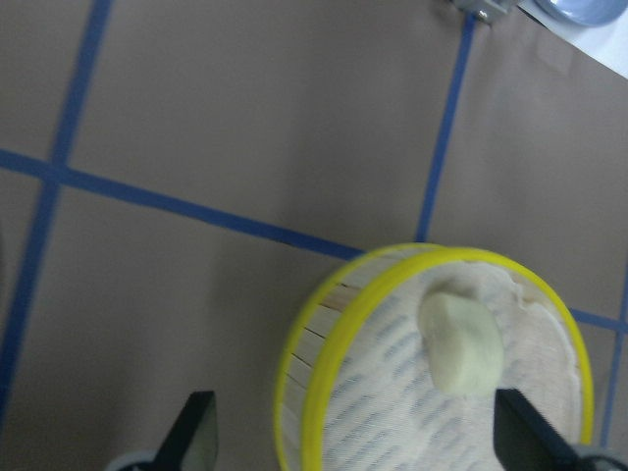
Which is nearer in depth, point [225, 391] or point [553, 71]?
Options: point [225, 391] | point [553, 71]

point [225, 391]

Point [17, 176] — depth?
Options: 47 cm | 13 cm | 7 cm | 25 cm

25 cm

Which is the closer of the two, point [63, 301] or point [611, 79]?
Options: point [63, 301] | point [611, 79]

point [63, 301]

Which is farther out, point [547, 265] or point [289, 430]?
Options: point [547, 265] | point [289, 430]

point [547, 265]

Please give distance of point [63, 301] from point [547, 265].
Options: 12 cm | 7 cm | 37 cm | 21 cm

37 cm

